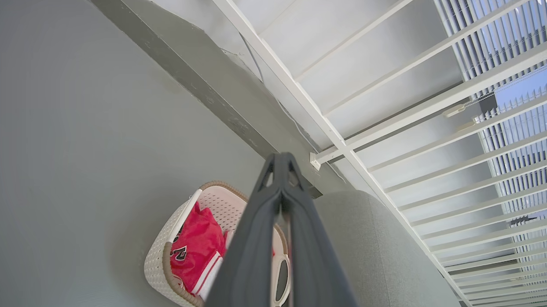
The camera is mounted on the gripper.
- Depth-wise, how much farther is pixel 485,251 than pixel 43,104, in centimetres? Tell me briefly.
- Looks like 90 centimeters.
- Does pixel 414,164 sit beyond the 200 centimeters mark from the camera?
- No
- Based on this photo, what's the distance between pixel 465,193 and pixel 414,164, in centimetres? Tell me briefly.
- 32 centimeters or so.
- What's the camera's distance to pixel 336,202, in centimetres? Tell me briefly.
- About 71 centimeters from the camera.
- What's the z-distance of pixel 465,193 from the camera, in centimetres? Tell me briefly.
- Maybe 110 centimeters.
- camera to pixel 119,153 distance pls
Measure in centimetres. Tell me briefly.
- 47 centimeters, roughly.
